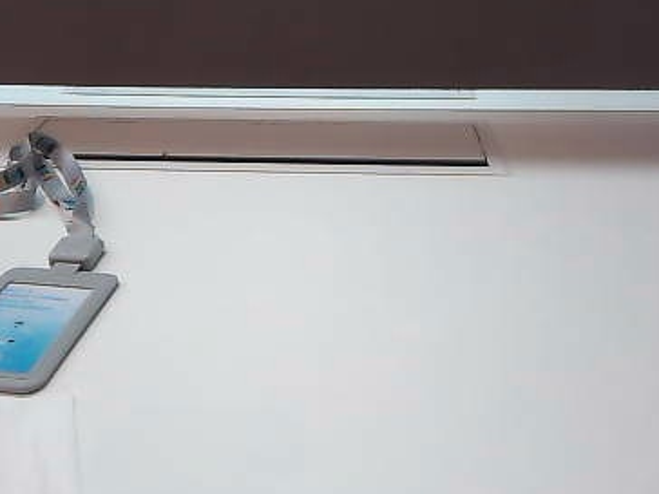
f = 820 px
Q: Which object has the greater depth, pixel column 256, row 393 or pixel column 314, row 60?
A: Pixel column 314, row 60.
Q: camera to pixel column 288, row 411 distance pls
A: 14.5 inches.
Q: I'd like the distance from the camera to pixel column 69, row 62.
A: 28.6 inches.
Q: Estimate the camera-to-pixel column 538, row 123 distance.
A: 28.4 inches.
